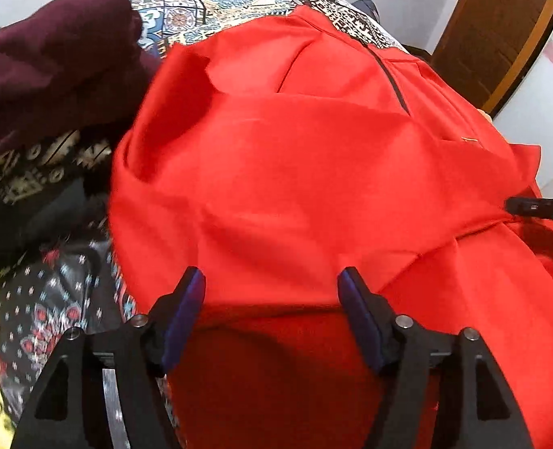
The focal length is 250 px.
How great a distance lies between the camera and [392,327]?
0.241 ft

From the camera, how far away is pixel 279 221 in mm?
132

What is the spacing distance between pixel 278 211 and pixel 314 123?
82mm

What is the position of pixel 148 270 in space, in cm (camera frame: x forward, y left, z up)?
(10.7, 6.1, -2.3)

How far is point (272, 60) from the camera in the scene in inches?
7.97

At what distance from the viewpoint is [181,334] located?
0.258 feet

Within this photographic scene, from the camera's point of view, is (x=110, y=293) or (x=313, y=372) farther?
(x=110, y=293)

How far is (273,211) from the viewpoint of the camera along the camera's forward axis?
135mm

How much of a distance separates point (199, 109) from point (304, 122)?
0.258 ft

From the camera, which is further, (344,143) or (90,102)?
(344,143)

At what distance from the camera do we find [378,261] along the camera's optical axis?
13.4 cm

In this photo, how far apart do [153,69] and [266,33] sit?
139 mm

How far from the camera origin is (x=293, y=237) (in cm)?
12.7

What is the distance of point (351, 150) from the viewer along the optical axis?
169 millimetres

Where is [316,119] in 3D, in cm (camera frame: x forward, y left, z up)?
(17.5, -3.1, 7.9)

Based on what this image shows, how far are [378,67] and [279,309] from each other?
31.2cm

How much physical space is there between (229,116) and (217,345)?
0.148 metres

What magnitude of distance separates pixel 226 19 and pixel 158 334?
486mm

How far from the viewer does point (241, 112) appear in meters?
0.168

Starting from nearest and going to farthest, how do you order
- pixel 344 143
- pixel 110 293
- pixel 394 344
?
pixel 394 344 → pixel 110 293 → pixel 344 143

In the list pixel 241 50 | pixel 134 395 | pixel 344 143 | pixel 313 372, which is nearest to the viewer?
pixel 134 395

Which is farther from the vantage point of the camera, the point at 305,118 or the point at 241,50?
the point at 241,50

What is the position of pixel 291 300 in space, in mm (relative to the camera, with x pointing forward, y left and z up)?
(113, -7, -36)
